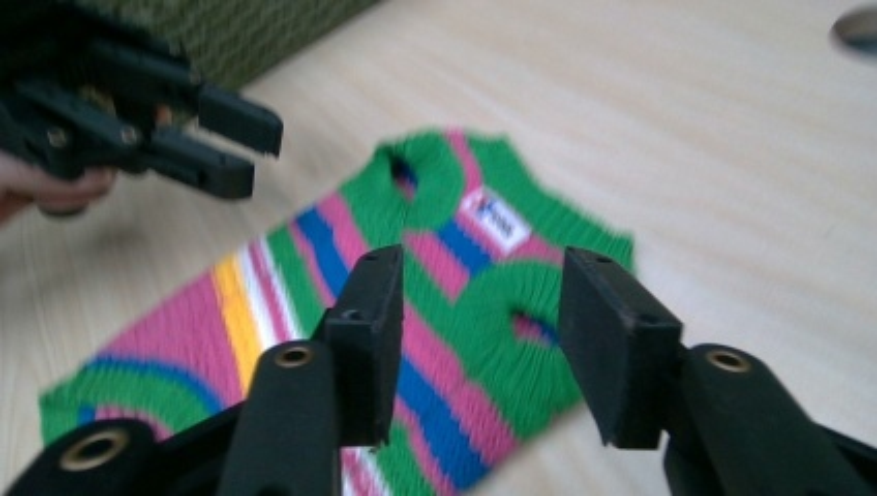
Say the depth of the white label.
Answer:
21 cm
